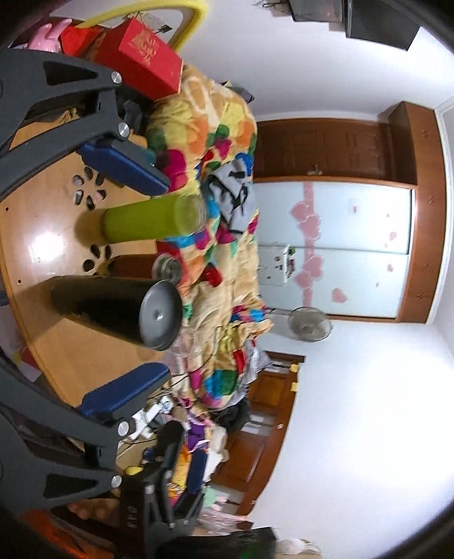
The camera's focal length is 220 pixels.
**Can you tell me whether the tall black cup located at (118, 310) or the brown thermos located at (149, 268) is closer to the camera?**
tall black cup

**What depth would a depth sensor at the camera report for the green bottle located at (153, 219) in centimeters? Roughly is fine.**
28

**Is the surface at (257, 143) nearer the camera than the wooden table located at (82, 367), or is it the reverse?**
wooden table located at (82, 367)

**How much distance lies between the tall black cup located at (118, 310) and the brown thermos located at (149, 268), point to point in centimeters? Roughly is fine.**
16

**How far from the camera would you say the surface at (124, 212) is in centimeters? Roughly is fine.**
30

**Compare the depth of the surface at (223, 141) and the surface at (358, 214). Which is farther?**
surface at (358, 214)

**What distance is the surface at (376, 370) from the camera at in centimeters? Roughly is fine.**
141

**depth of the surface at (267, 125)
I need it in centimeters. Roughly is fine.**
229

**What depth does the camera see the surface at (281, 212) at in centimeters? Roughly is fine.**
214

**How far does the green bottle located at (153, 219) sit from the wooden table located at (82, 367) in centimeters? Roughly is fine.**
28

